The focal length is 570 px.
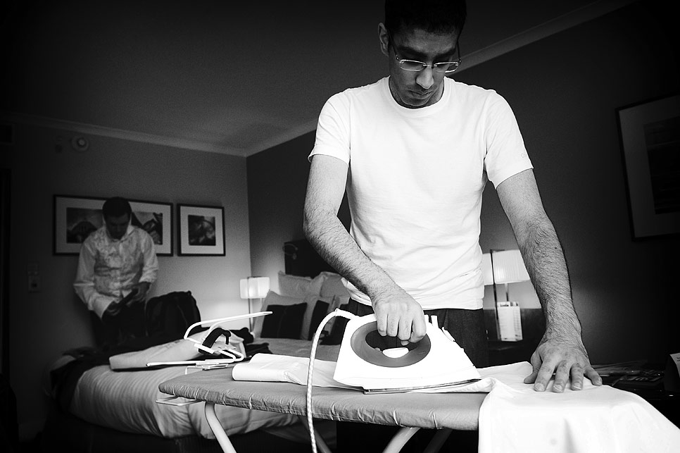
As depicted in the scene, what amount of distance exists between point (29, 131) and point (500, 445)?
16.7 feet

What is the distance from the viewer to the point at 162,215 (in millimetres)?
5410

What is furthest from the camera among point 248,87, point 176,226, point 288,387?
point 176,226

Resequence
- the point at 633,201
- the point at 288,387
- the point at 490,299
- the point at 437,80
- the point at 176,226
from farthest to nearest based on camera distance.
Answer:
the point at 176,226 → the point at 490,299 → the point at 633,201 → the point at 437,80 → the point at 288,387

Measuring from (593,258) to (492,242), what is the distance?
66cm

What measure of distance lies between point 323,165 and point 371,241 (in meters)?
0.20

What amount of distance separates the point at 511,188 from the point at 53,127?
15.5ft

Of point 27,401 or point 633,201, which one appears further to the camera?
point 27,401

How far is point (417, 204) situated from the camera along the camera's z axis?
4.03 feet

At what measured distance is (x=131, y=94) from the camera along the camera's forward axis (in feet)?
14.5

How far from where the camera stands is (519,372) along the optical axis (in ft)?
2.89

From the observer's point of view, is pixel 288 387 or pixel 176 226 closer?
pixel 288 387

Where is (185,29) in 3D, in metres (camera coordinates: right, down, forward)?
(-0.95, -1.20, 3.46)

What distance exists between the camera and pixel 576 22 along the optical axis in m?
3.31

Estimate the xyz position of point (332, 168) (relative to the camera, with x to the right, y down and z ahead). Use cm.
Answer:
(-2, -13, 121)

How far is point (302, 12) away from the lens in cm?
329

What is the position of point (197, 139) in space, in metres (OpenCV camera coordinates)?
(-1.45, -0.88, 5.73)

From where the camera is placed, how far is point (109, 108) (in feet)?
15.4

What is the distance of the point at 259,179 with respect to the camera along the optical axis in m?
6.04

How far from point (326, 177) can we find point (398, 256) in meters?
0.23

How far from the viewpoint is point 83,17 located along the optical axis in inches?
129

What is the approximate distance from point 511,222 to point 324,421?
2050 millimetres
